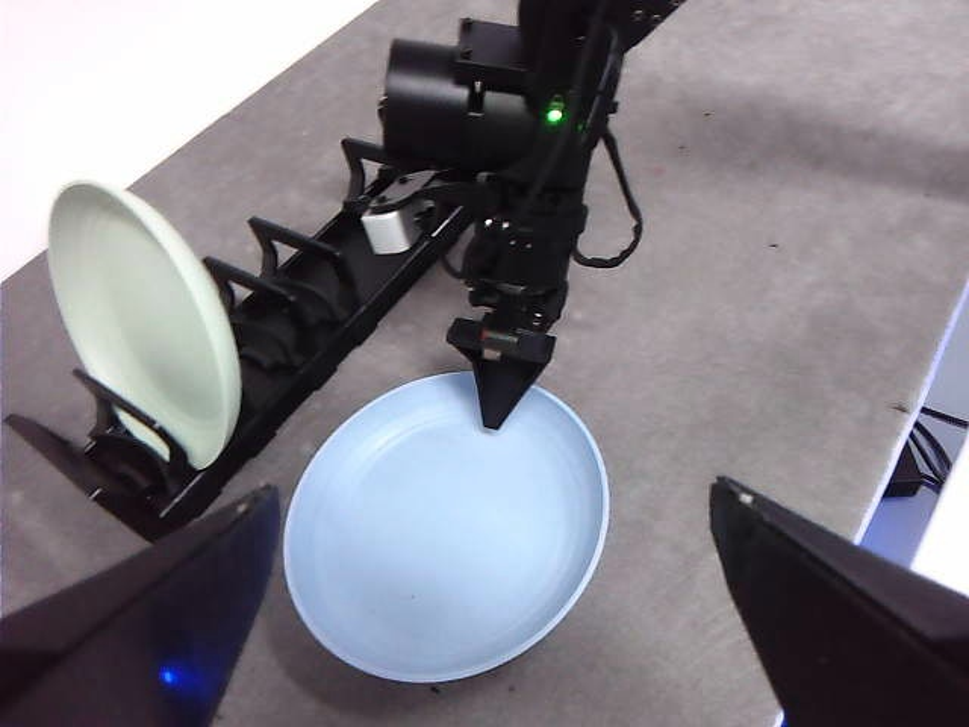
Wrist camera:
Question: If you faced the camera, which of your ears, right or left, would be nearer to the rack at pixel (288, 324)?
Options: left | right
Answer: right

Question: Pulling the green plate at pixel (144, 333) to centre it in the picture: is the trailing edge its right or left side?
Options: right | left
Answer: left

Question: Which side edge of the image, right or left, would the rack at pixel (288, 324) reach if pushed sideways along the longest route out?
Options: left | right
Answer: right

